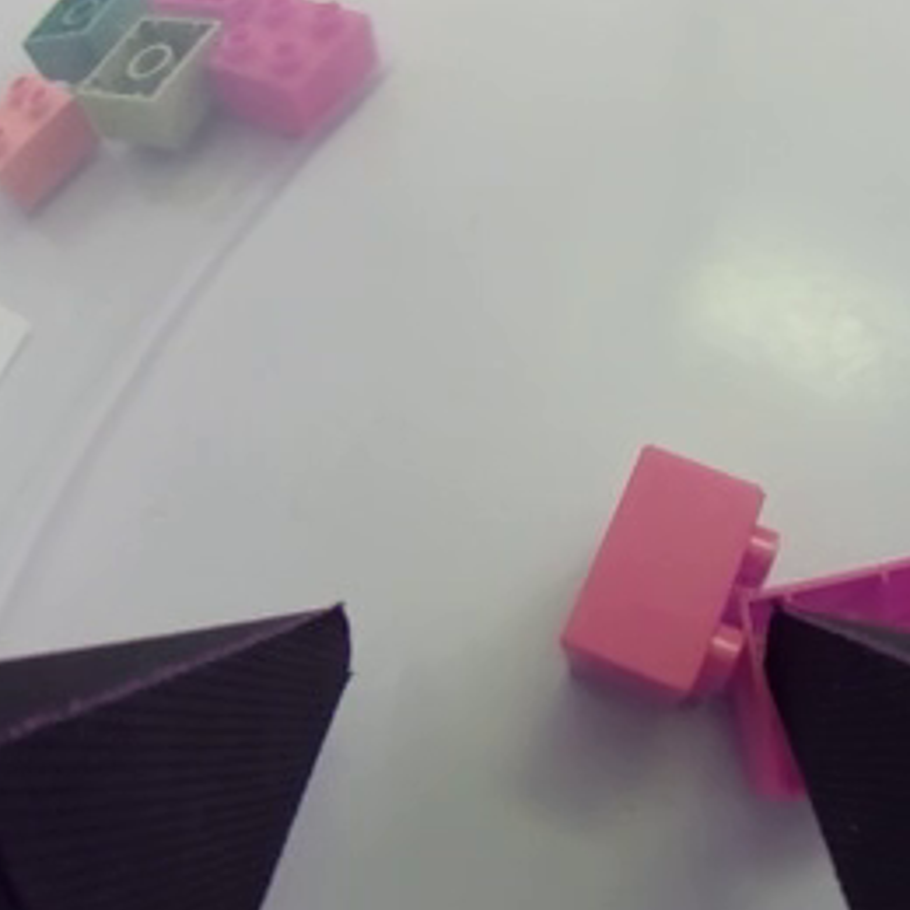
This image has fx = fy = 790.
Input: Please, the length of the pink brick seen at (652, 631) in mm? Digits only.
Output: 30
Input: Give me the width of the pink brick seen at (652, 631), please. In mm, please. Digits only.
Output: 20
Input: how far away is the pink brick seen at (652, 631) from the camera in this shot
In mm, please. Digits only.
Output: 98
